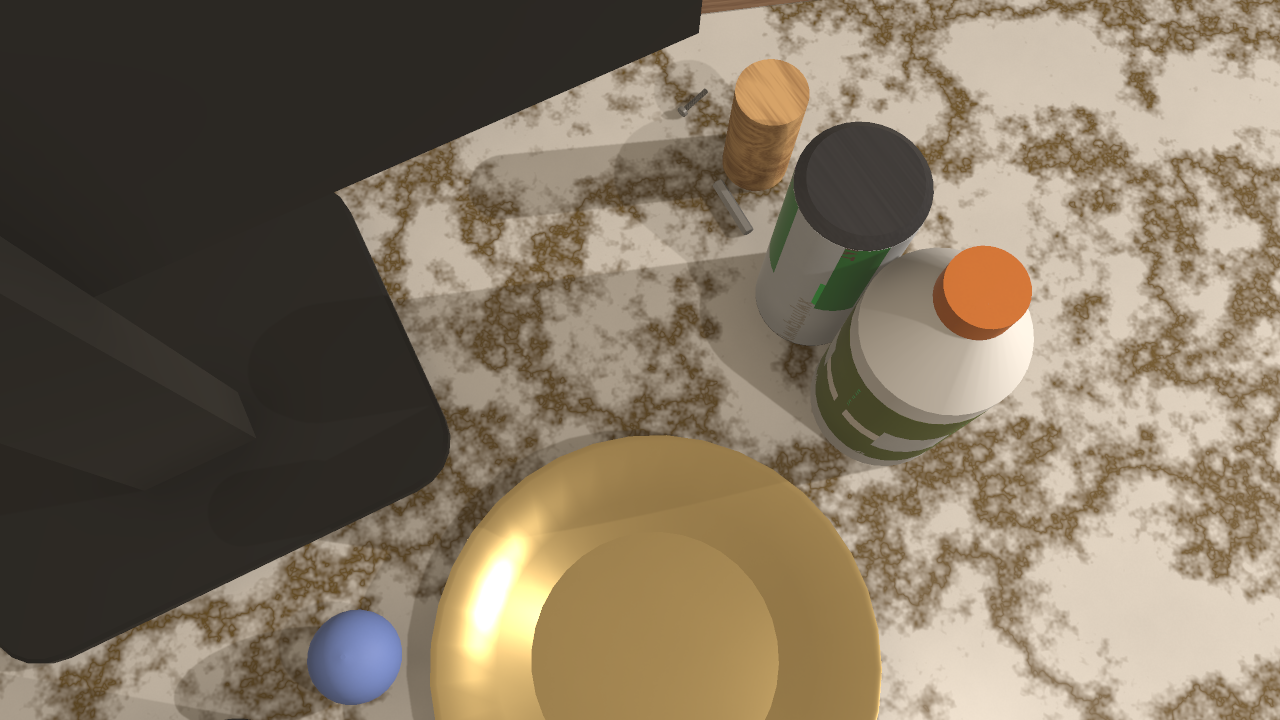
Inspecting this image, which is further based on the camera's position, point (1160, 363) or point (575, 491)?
point (1160, 363)

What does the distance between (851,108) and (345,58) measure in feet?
1.024

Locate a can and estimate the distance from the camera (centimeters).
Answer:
(840, 227), 38.3 centimeters

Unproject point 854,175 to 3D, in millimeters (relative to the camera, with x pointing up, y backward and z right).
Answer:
(69, -389, 80)

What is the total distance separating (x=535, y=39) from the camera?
34.7 centimetres

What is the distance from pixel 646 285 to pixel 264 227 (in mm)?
192

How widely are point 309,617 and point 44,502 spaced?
133 millimetres

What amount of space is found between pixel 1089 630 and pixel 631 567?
21.2 centimetres

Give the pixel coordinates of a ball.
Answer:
(354,657)

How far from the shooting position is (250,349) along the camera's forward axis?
497 mm

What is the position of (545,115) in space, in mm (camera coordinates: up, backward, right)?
(128, -544, -49)

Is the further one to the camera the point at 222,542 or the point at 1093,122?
the point at 1093,122

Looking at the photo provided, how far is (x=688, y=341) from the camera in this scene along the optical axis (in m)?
0.511

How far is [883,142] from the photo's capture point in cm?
39.3

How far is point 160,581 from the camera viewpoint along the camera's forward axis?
1.535 feet

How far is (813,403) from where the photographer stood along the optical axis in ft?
1.630

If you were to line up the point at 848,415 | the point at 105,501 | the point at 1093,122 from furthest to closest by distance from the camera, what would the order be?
the point at 1093,122
the point at 105,501
the point at 848,415

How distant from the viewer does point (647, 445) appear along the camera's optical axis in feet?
1.558

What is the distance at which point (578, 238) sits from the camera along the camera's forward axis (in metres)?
0.525
